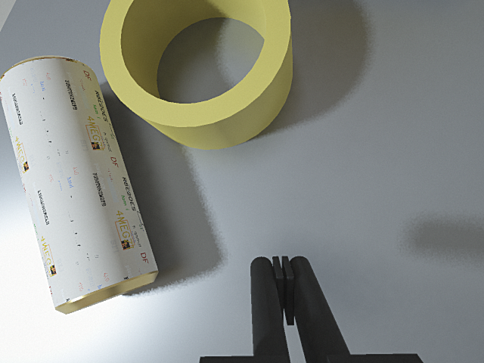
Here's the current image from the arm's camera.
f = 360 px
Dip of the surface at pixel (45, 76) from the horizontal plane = 27 degrees
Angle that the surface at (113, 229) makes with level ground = 50 degrees
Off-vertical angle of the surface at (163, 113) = 90 degrees
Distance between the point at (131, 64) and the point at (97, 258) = 10.3 centimetres
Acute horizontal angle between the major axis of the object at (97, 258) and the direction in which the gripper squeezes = 70 degrees
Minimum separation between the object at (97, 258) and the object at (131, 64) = 1.6 centimetres
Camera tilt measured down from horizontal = 78 degrees
